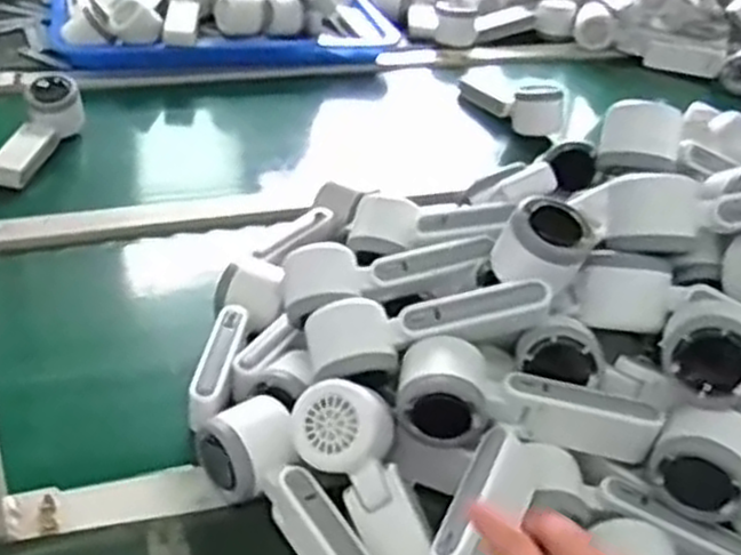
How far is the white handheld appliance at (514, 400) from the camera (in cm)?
57.8
